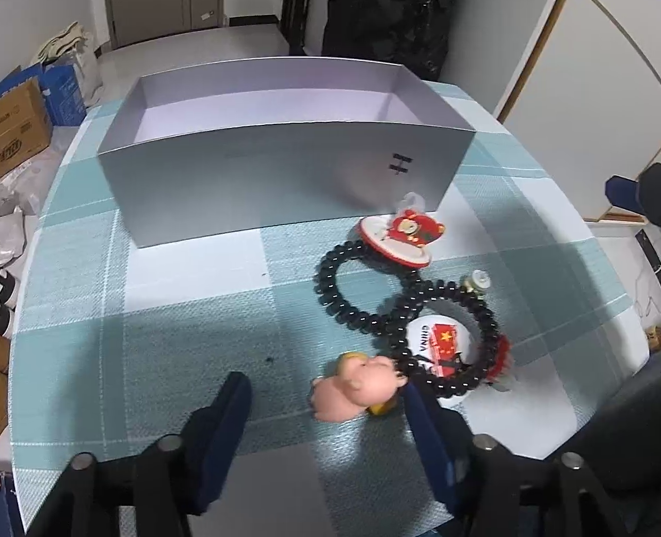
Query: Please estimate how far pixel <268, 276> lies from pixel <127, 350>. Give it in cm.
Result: ~7.6 centimetres
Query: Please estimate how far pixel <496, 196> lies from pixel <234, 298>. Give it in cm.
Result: ~20.4 centimetres
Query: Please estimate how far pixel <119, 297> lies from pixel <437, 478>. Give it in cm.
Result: ~15.4 centimetres
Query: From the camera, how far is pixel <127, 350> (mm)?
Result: ~118 millimetres
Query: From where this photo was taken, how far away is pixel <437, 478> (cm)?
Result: ~6.9 centimetres
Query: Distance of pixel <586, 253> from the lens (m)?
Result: ~0.208 metres
